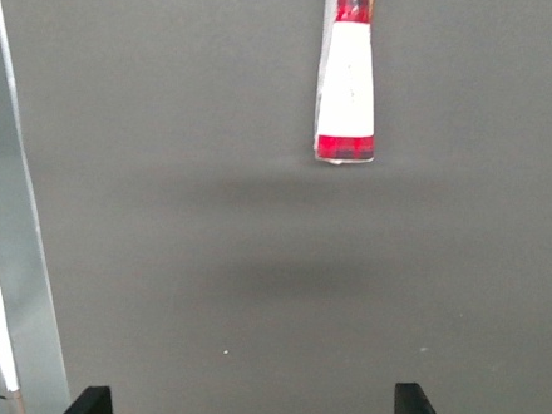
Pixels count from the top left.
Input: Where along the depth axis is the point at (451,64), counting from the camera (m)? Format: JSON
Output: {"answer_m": 0.426}
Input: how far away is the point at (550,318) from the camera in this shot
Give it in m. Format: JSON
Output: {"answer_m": 0.493}
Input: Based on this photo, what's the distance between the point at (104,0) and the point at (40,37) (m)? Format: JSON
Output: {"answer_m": 0.065}
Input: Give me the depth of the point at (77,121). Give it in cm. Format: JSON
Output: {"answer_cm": 44.7}
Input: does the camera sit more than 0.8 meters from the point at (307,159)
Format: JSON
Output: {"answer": false}
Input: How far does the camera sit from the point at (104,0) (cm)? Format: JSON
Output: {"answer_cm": 41.8}
